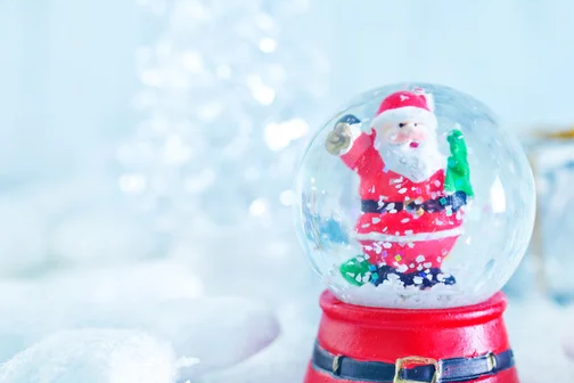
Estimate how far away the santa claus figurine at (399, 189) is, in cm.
21.0
